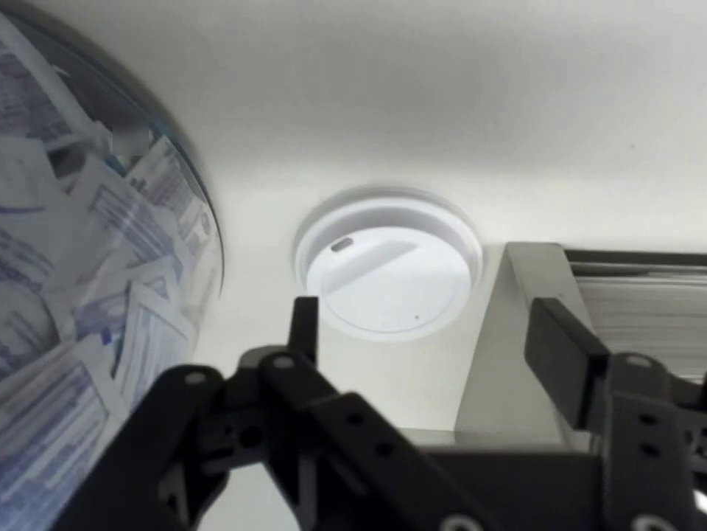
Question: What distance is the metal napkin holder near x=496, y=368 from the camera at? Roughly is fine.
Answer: It's 26 centimeters away.

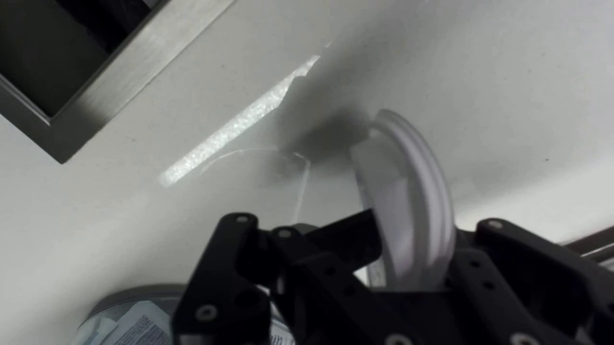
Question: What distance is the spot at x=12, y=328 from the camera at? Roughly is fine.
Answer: It's 28 centimeters away.

